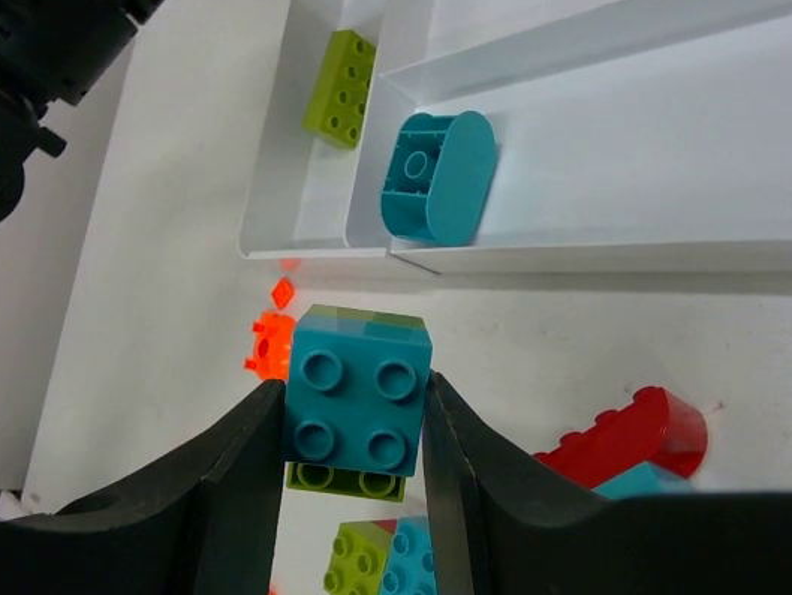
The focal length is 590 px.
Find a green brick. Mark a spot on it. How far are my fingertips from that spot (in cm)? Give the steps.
Where the fingertips would meet: pixel (354, 388), depth ≈ 14.9 cm
Green brick: pixel (337, 104), depth ≈ 35.7 cm
Ahead = object depth − fingertip depth = 35.7 − 14.9 = 20.8 cm
Right of the fingertips ≈ -1.8 cm
Down from the fingertips ≈ -14.4 cm
Straight-line distance = √(ahead² + right² + down²) = √(20.8² + (-1.8)² + (-14.4)²) = 25.4 cm
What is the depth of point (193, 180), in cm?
53.0
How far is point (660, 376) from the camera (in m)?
0.222
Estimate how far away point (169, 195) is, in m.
0.559
